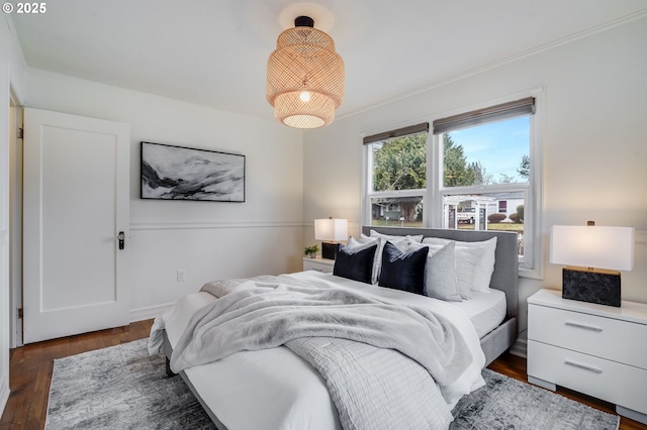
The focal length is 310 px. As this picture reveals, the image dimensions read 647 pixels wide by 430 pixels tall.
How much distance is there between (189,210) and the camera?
3824mm

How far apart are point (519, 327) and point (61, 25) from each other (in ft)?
14.0

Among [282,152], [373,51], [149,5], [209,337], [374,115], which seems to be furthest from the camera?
[282,152]

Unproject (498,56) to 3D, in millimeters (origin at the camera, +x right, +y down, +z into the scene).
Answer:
(1502, -1363, 2686)

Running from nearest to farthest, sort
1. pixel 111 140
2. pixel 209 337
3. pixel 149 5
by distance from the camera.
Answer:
pixel 209 337
pixel 149 5
pixel 111 140

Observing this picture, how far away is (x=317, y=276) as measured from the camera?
288cm

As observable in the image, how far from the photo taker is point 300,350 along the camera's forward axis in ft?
4.45

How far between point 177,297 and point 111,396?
175 centimetres

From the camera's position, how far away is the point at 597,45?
230cm

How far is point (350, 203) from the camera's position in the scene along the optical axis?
13.6 ft

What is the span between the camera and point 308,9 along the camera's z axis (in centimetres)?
206

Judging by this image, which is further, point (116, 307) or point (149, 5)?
point (116, 307)

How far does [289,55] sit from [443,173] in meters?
2.04

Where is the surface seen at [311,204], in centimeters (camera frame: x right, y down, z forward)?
(-18, -16, 473)

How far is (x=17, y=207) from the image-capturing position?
2814 millimetres

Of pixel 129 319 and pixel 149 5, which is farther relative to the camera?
pixel 129 319

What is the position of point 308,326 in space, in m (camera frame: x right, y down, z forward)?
(-0.07, 0.53, 1.48)

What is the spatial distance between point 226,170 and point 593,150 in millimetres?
3697

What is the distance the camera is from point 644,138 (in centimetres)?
213

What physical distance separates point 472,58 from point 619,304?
2.15 metres

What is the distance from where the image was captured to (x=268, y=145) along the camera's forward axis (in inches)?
178

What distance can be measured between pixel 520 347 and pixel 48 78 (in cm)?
495

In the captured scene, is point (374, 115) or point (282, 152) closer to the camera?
point (374, 115)
